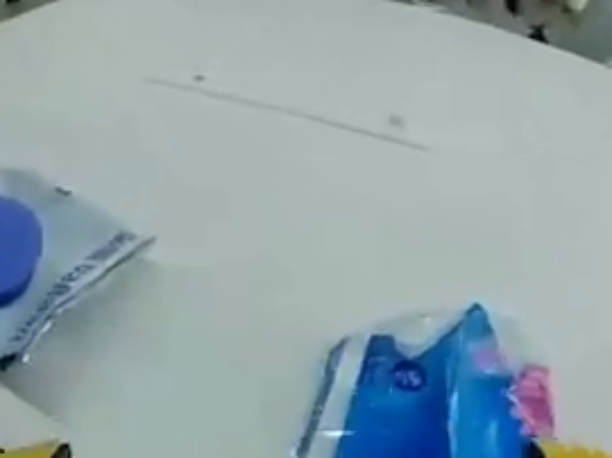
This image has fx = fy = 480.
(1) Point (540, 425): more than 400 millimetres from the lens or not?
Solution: No.
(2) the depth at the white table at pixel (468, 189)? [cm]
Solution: 34.0 centimetres.
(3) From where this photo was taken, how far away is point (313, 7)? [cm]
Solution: 75.1 centimetres.
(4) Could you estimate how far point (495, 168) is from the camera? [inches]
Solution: 14.6 inches.
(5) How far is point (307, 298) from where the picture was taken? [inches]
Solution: 9.6 inches.
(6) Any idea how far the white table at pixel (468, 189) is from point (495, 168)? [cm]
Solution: 5.2 centimetres.
